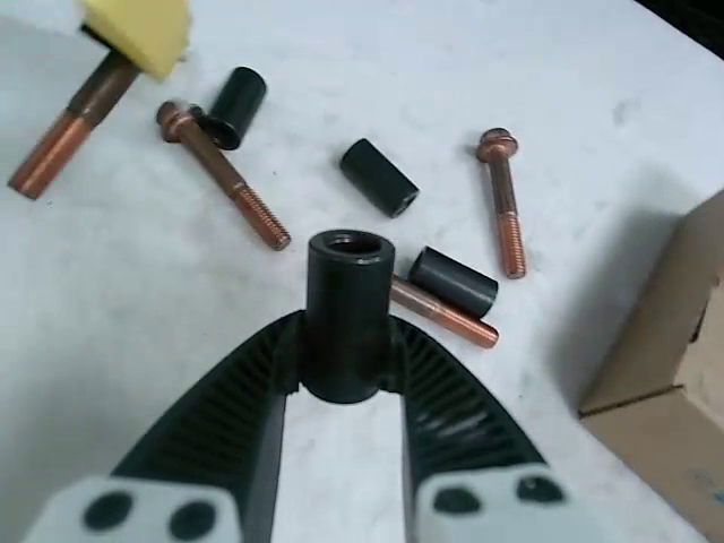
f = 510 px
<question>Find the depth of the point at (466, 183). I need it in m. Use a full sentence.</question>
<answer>Relative to the camera, the point at (466, 183) sits at a depth of 0.247 m.</answer>
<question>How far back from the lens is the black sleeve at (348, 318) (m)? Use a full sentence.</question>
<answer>The estimated depth of the black sleeve at (348, 318) from the camera is 0.115 m.</answer>
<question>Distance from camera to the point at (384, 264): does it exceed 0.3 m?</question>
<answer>No</answer>
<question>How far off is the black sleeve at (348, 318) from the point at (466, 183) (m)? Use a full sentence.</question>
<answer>The Euclidean distance from the point at (466, 183) to the black sleeve at (348, 318) measures 0.151 m.</answer>
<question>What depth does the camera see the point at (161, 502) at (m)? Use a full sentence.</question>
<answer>The point at (161, 502) is at a depth of 0.075 m.</answer>
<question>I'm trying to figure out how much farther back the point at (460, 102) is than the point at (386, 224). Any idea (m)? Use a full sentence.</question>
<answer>Subtracting the depth of the point at (386, 224) from that of the point at (460, 102) gives 0.057 m.</answer>
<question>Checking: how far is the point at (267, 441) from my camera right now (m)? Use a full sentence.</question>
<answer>In this image, the depth of the point at (267, 441) is roughly 0.094 m.</answer>
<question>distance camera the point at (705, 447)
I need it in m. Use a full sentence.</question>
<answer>The estimated depth of the point at (705, 447) from the camera is 0.165 m.</answer>
